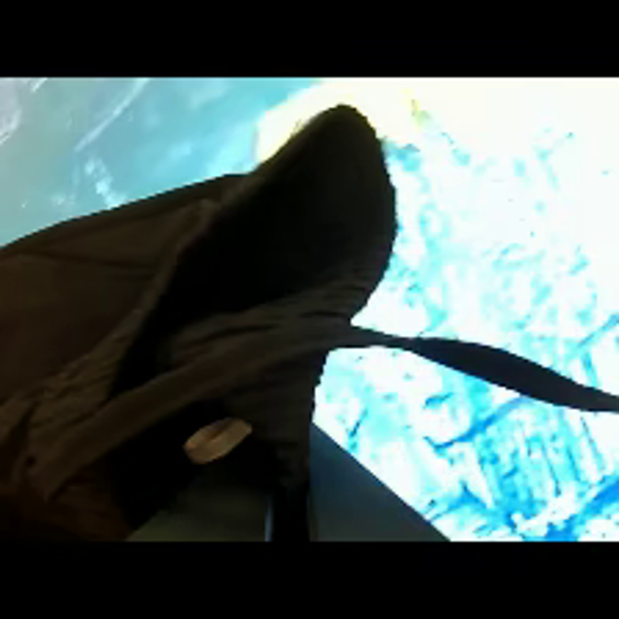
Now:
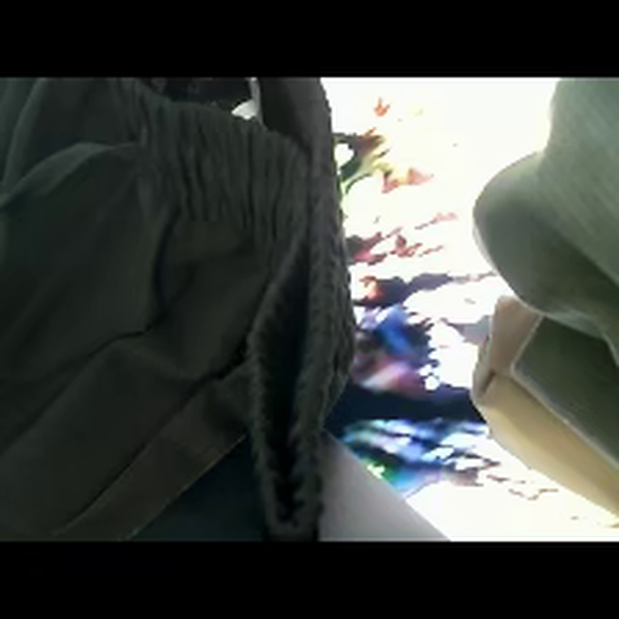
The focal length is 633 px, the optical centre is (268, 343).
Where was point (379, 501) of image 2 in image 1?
on the gripper
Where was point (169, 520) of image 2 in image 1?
on the gripper
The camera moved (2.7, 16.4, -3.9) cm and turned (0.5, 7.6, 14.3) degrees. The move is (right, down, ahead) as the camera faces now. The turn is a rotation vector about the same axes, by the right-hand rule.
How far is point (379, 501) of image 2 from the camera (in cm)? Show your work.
In image 1: it moves with the camera, so can't triangulate
Depth by eye ≈ 11.8 cm
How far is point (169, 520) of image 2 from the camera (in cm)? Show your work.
In image 1: it moves with the camera, so can't triangulate
Depth by eye ≈ 10.6 cm
